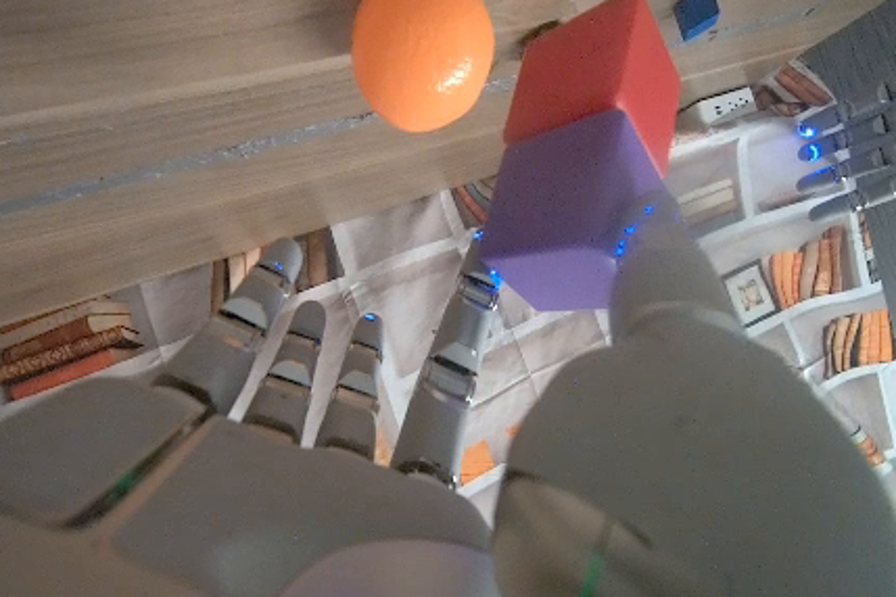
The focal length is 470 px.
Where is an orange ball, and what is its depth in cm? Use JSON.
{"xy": [425, 42], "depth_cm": 21.8}
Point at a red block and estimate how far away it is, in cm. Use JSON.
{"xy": [596, 65], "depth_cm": 13.2}
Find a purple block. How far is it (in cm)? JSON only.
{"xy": [569, 209], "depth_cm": 12.2}
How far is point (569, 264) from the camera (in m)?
0.124
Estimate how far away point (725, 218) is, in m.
0.796
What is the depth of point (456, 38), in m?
0.221
